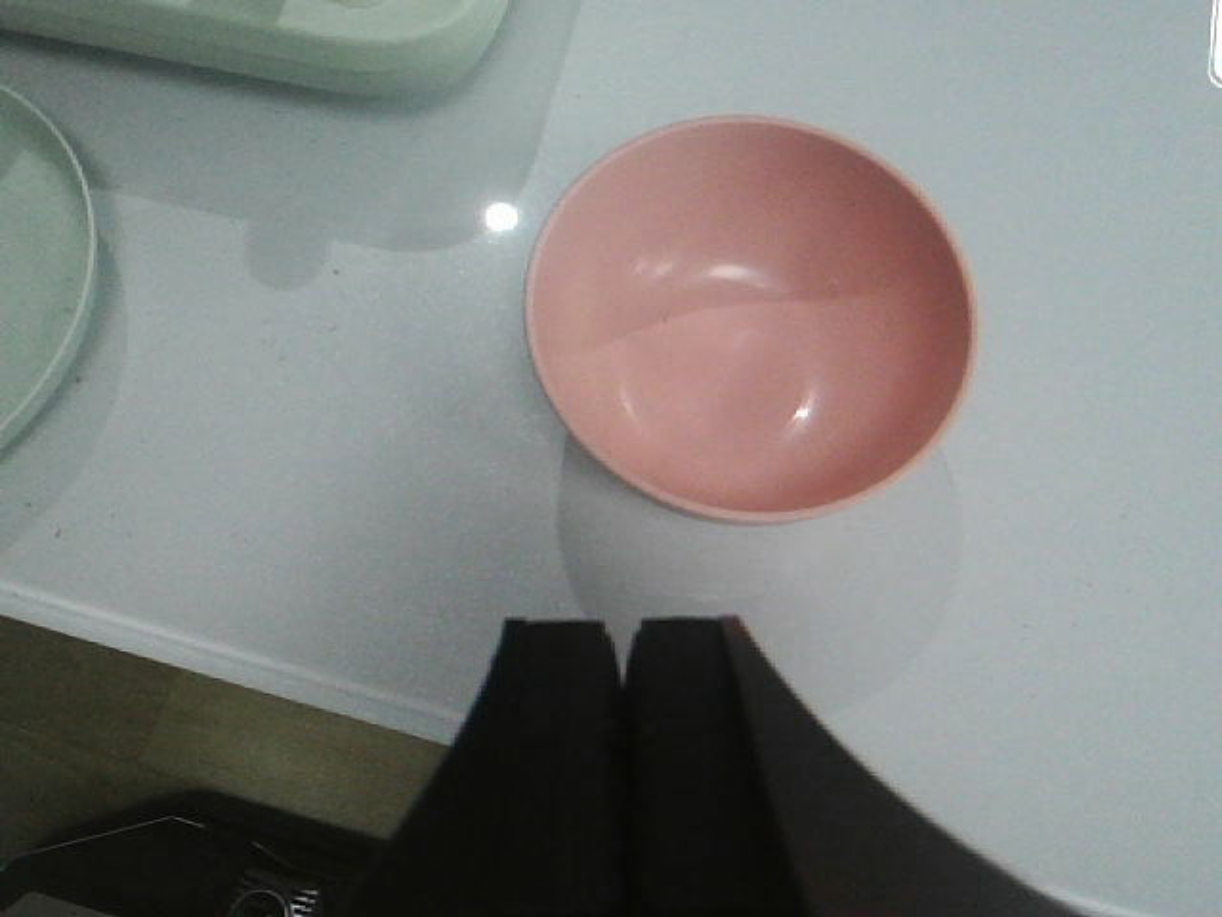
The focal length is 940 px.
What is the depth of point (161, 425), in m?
0.327
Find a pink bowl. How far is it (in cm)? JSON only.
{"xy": [753, 314], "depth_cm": 33.4}
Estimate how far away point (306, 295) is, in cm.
34.7
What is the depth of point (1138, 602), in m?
0.311
